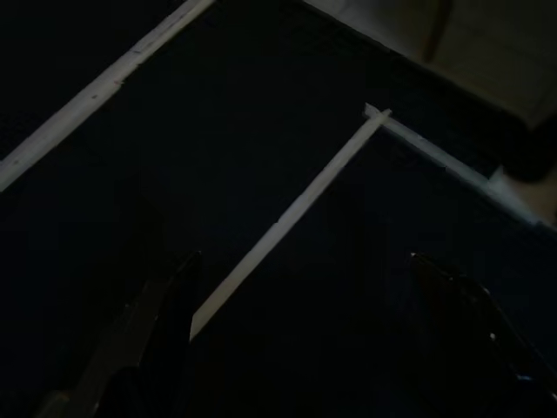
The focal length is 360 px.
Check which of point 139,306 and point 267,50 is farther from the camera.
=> That would be point 267,50.
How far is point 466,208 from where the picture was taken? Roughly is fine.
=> About 67 centimetres from the camera.
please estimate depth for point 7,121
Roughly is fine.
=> The camera is 74 centimetres from point 7,121.
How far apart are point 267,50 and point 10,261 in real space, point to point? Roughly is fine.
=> Estimated: 67 centimetres.
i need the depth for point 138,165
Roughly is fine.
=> 70 centimetres from the camera.
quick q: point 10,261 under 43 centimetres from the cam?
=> no
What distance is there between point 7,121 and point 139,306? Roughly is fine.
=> roughly 88 centimetres
